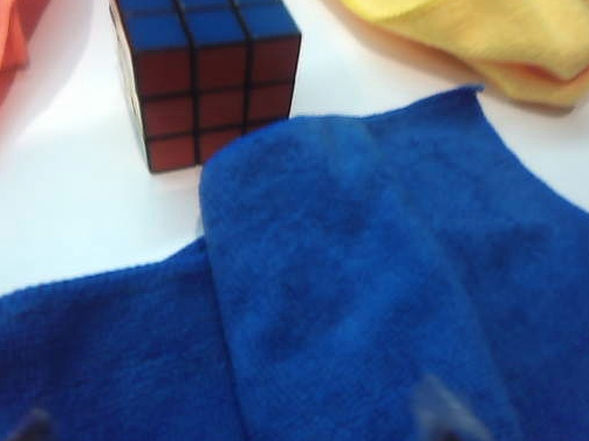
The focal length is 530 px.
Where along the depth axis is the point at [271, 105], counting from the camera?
0.200 metres
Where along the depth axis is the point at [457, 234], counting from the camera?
0.193 metres
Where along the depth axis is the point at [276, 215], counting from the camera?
0.161 metres
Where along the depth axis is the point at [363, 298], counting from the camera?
0.155 metres
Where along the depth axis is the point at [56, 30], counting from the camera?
0.252 metres
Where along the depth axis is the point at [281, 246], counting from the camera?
0.157 metres
